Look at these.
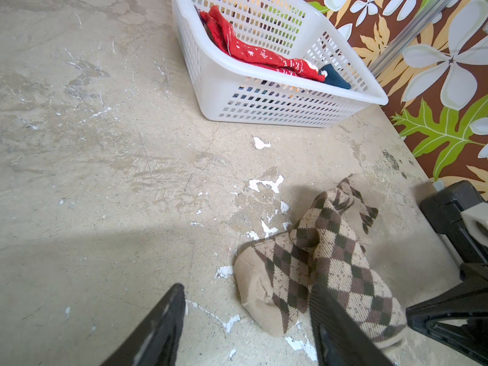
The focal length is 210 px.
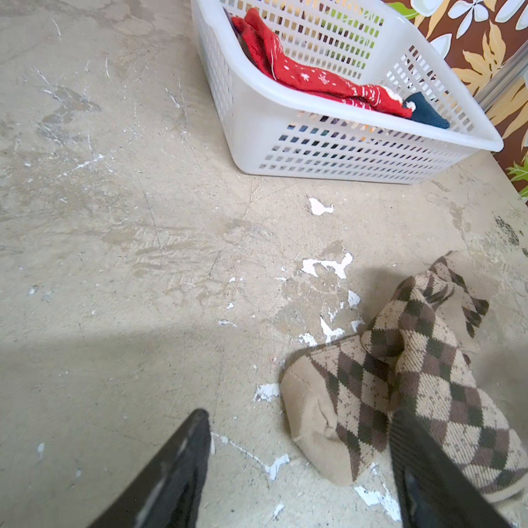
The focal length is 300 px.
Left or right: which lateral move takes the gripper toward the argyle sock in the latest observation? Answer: right
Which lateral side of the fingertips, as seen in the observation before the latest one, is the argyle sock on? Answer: right
